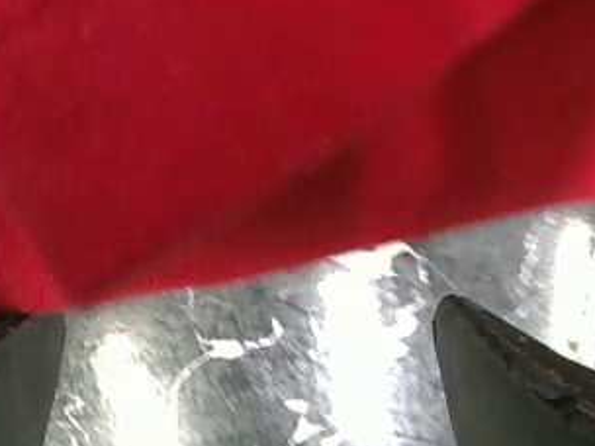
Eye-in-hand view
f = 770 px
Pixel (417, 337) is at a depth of 17cm.
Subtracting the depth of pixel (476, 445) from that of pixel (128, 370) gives 3cm.
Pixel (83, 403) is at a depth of 17cm.
